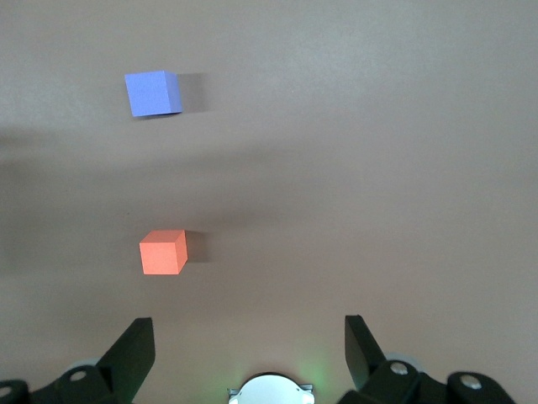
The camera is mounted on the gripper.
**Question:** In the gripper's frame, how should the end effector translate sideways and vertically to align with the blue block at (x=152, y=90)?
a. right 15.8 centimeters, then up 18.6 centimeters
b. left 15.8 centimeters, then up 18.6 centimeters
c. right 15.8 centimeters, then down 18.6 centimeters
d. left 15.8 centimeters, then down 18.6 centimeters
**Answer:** b

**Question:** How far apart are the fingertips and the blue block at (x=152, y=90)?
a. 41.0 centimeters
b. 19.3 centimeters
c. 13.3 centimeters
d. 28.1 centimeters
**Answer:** a

